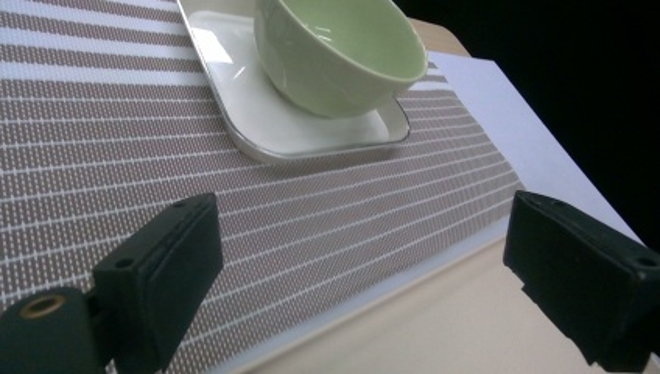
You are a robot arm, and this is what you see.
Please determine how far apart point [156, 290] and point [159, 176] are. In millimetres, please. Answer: 119
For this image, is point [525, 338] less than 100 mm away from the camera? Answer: no
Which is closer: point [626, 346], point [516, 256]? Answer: point [626, 346]
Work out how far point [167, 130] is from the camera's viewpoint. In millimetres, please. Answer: 181
